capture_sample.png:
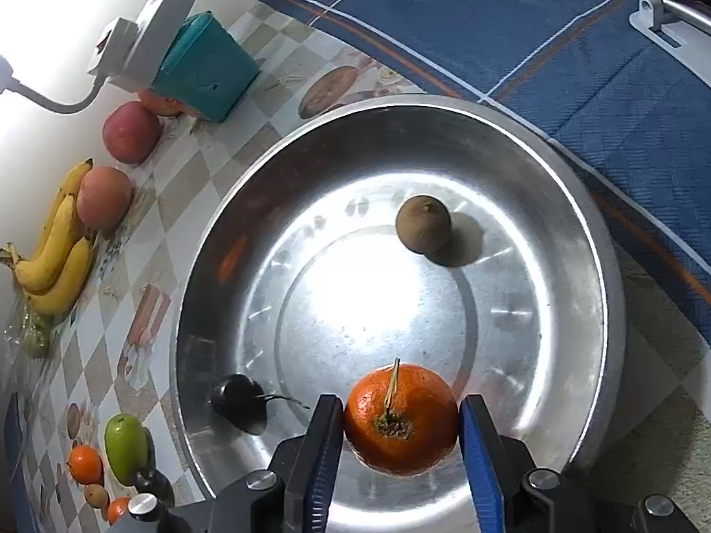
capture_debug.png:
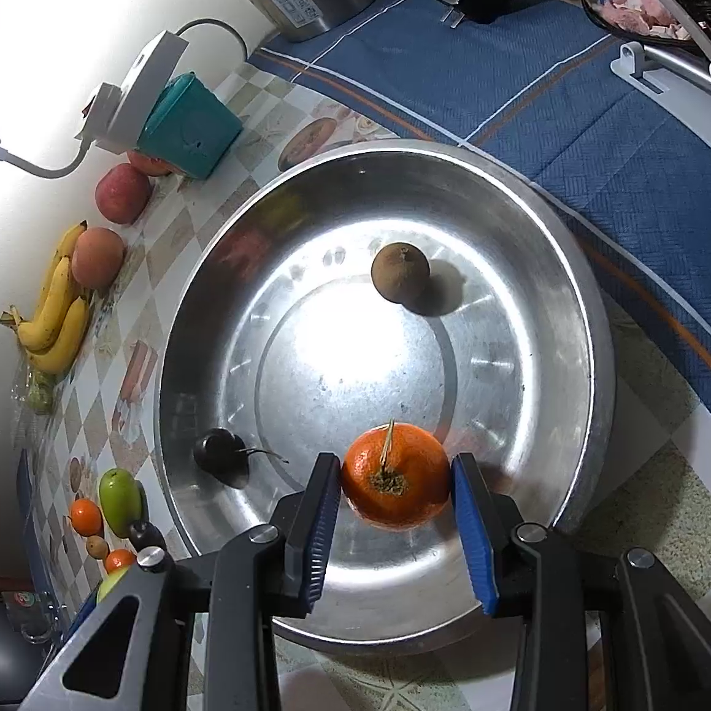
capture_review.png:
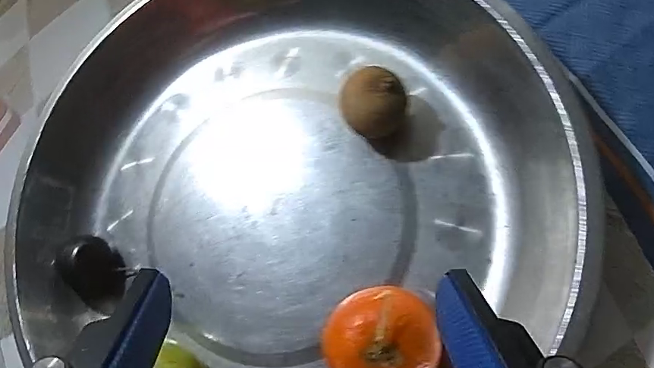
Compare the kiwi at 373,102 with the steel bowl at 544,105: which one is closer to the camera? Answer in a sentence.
Comparing the kiwi at 373,102 with the steel bowl at 544,105, the nearer to the camera is the steel bowl.
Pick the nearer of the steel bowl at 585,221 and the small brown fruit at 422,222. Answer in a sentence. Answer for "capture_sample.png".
When the steel bowl at 585,221 and the small brown fruit at 422,222 are compared by distance to the camera, the closer is the steel bowl.
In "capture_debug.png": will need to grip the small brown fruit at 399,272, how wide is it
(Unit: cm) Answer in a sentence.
Edge to edge, the small brown fruit at 399,272 spans 2.6 centimeters.
